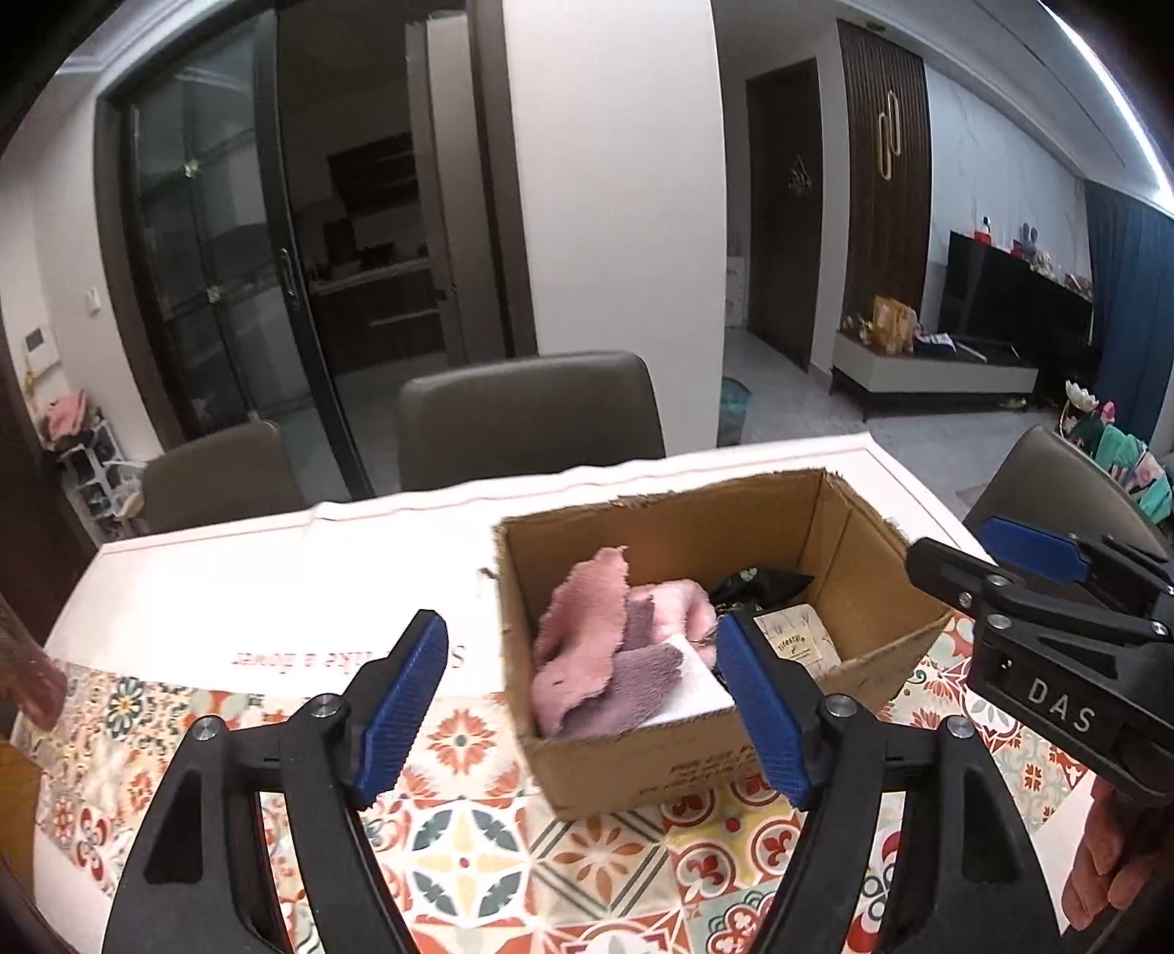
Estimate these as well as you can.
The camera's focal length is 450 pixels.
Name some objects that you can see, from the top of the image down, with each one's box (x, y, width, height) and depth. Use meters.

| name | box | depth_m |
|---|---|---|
| brown cardboard box | [870, 295, 46, 59] | 1.807 |
| dark gray chair | [398, 352, 267, 138] | 0.618 |
| blue trash bin | [717, 376, 34, 71] | 1.785 |
| dark gray chair | [142, 421, 164, 112] | 0.562 |
| brown cardboard box | [497, 470, 450, 350] | 0.316 |
| beige packet | [755, 604, 87, 75] | 0.291 |
| purple cloth | [558, 643, 125, 95] | 0.225 |

